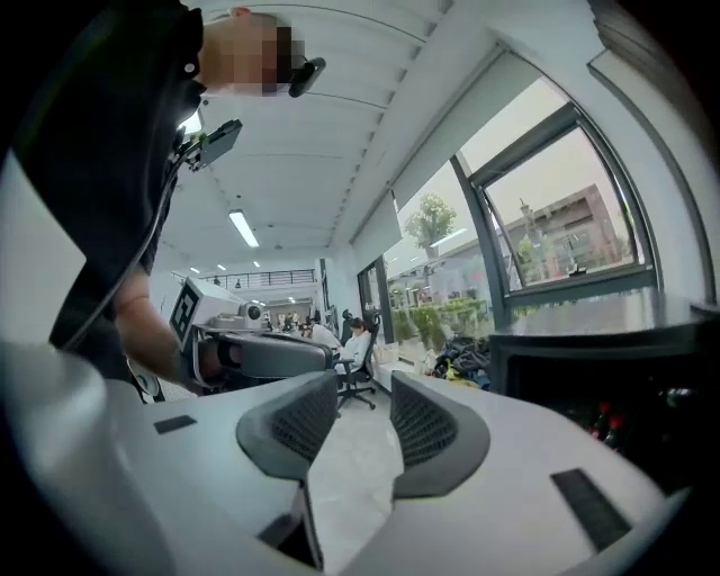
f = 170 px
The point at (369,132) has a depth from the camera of 141 centimetres.
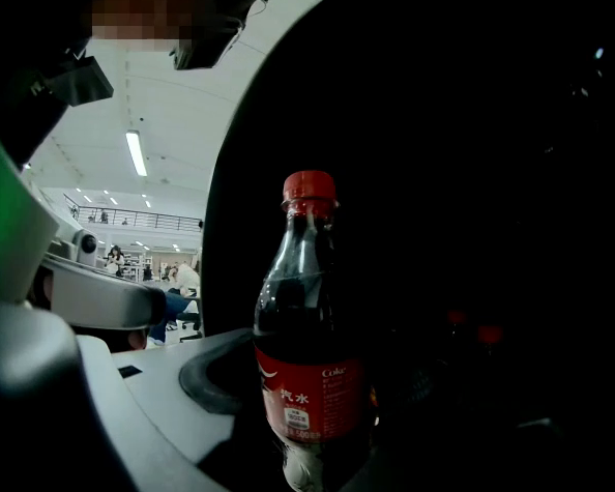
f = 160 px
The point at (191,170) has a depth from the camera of 259 centimetres.
